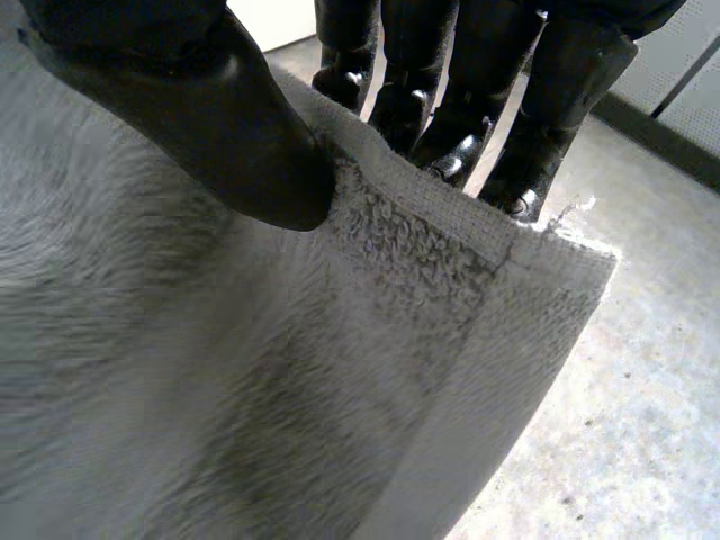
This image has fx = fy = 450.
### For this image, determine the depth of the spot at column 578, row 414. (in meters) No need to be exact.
Somewhere near 0.66 meters.

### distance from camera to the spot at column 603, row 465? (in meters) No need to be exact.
That's 0.63 meters.

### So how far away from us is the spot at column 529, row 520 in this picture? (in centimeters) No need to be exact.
Its depth is about 57 centimeters.

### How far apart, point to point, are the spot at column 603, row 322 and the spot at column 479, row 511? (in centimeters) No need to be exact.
40 centimeters or so.

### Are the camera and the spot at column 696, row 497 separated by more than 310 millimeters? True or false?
True

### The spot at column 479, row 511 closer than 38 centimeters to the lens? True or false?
False

